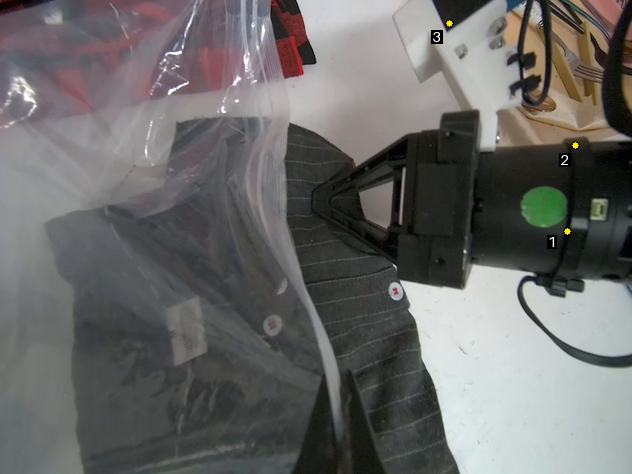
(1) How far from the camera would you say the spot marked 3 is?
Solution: The distance between the camera and the spot marked 3 comes out to 112 millimeters.
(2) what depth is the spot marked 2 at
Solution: The distance from the camera to the spot marked 2 is 100 millimeters.
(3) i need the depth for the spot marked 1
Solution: The spot marked 1 has a depth from the camera of 93 millimeters.
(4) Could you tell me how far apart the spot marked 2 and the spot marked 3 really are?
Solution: The spot marked 2 and the spot marked 3 are 72 millimeters apart.
